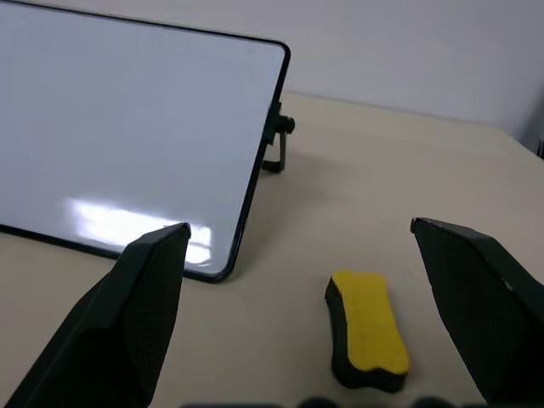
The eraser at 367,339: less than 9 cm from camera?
Nope
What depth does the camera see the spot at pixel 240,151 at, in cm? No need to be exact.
25 cm
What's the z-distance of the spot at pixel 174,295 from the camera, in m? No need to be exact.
0.09 m
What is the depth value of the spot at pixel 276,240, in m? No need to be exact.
0.27 m
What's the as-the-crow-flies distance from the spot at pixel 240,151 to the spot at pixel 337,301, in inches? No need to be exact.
5 in
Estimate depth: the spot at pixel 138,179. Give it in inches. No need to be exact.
10 in
